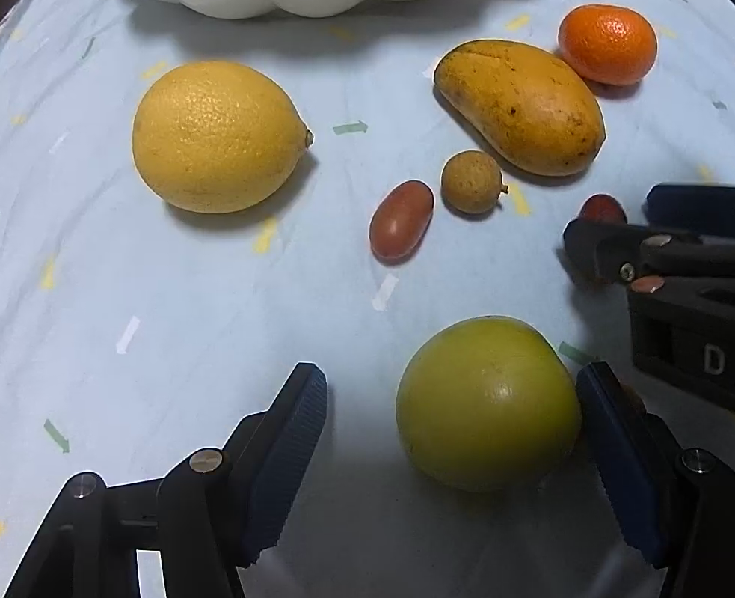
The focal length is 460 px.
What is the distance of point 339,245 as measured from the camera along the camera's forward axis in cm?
16.0

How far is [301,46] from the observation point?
197mm

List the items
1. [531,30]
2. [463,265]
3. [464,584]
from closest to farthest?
[464,584]
[463,265]
[531,30]

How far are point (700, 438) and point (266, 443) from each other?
139mm

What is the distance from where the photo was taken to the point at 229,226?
0.539 feet

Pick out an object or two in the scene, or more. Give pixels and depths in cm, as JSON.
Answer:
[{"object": "lemon", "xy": [217, 138], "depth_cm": 13.0}, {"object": "longan", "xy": [472, 182], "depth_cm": 14.9}, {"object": "mango", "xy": [523, 106], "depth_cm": 14.4}, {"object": "green fruit", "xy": [490, 413], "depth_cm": 9.7}, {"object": "red grape tomato", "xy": [401, 221], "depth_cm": 14.9}]

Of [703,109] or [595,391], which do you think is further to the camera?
[703,109]

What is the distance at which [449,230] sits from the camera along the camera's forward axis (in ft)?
0.524

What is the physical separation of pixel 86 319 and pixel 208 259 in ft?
0.186

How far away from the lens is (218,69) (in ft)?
0.434

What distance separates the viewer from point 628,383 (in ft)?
0.444

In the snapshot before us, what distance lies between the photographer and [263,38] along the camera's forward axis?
201 millimetres

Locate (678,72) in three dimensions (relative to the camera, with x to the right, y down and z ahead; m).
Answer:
(0.163, -0.121, 0.182)

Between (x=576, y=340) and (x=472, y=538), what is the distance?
0.242 feet

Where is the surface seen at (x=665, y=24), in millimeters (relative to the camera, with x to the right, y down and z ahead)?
(174, -165, 196)

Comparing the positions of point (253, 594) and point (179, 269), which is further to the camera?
point (179, 269)

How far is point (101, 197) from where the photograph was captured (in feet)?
0.562

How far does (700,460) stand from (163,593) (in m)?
0.157
